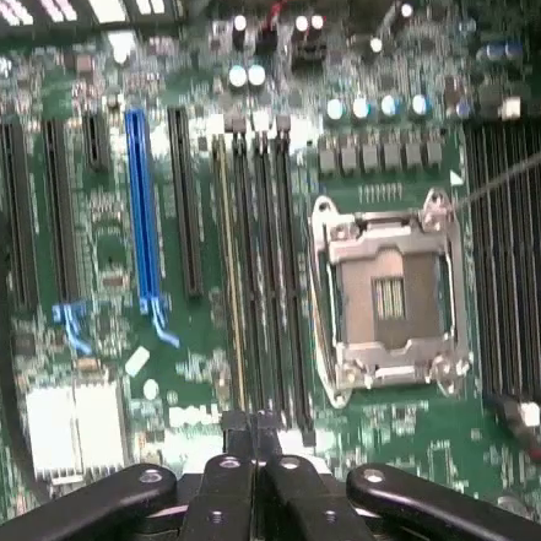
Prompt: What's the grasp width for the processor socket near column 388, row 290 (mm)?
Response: 75 mm

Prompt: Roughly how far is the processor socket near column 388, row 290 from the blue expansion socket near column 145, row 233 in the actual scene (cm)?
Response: 12.2 cm

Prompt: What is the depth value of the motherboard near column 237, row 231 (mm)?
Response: 238 mm

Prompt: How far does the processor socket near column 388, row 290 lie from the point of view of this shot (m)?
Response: 0.238 m

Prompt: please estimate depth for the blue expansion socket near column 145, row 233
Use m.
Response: 0.234 m

